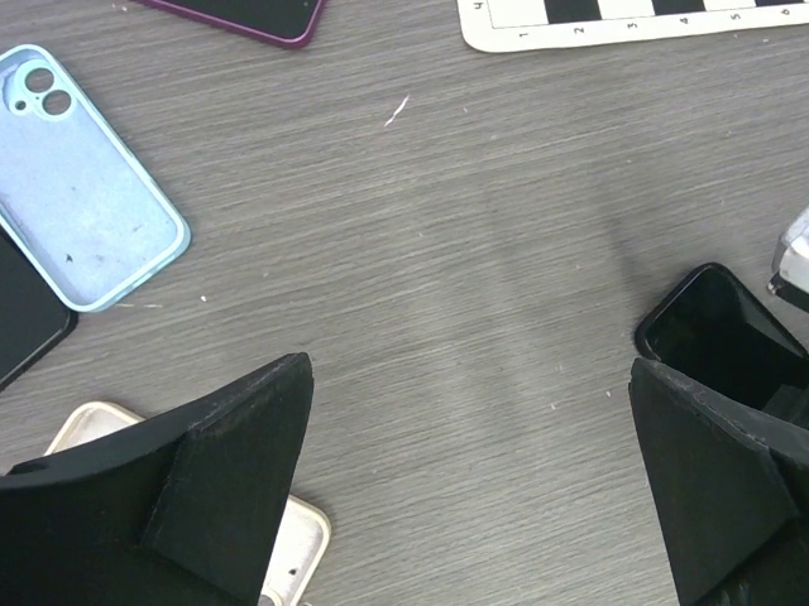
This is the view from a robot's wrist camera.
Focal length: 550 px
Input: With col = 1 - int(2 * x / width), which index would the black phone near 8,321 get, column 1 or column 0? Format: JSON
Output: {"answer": "column 1"}
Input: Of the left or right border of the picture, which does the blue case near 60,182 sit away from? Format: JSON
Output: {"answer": "right"}
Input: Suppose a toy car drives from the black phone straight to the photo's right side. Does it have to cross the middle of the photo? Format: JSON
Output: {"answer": "yes"}
